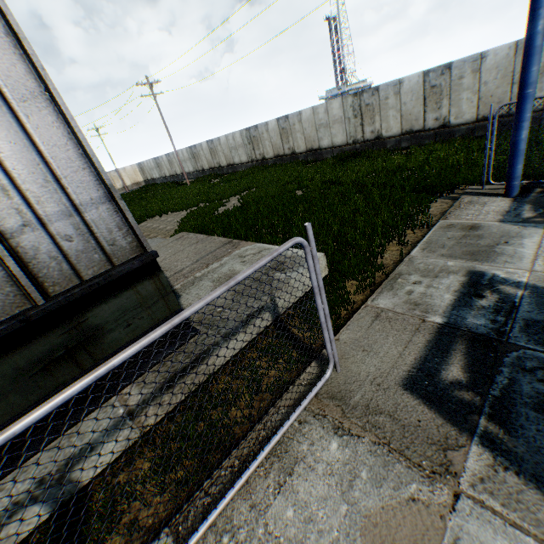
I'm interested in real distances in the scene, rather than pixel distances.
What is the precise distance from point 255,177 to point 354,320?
17.7 metres

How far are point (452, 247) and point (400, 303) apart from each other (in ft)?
7.19

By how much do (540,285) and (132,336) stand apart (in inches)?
252

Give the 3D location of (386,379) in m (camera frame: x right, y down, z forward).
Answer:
(1.48, 1.40, 3.53)

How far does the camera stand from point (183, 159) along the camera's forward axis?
34.9 m

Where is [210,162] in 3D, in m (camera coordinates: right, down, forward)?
(-7.07, -12.53, 31.20)

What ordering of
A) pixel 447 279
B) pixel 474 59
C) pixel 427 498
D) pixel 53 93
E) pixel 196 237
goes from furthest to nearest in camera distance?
1. pixel 474 59
2. pixel 196 237
3. pixel 447 279
4. pixel 53 93
5. pixel 427 498

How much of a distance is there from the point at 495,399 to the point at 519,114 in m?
6.77

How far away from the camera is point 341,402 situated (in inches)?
134

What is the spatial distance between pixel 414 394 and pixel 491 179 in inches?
331

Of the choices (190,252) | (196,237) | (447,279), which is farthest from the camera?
(196,237)

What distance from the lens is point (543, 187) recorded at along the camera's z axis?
7.12 meters

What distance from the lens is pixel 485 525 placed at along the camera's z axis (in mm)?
2191

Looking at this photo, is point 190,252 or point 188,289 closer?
point 188,289

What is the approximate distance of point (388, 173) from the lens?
40.7 ft

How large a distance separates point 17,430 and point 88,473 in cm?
271

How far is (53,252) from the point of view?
11.5 feet

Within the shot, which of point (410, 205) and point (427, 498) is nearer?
point (427, 498)

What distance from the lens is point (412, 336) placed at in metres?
4.02

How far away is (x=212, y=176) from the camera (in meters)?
30.2

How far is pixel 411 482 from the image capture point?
2551 millimetres

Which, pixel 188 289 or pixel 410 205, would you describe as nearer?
pixel 188 289

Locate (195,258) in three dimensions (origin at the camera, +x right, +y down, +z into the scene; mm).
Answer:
(-2201, -377, 7781)
